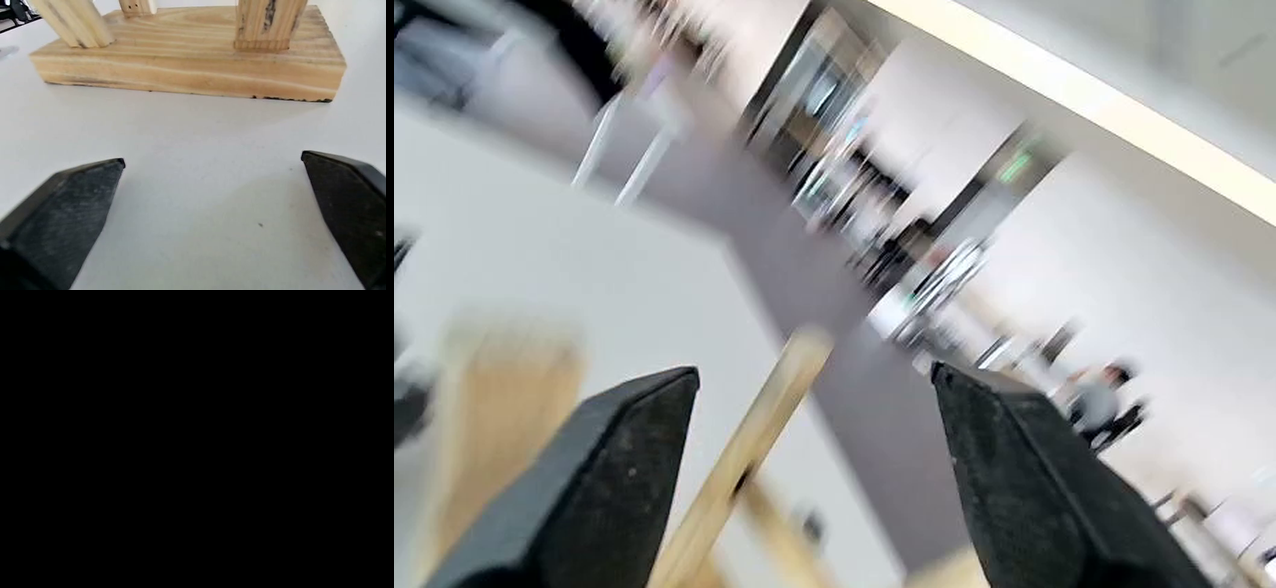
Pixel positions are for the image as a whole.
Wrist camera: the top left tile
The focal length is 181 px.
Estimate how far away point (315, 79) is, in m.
0.131
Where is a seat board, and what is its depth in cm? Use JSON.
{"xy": [187, 57], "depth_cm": 14.1}
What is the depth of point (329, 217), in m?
0.077
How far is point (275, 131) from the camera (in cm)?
12.5
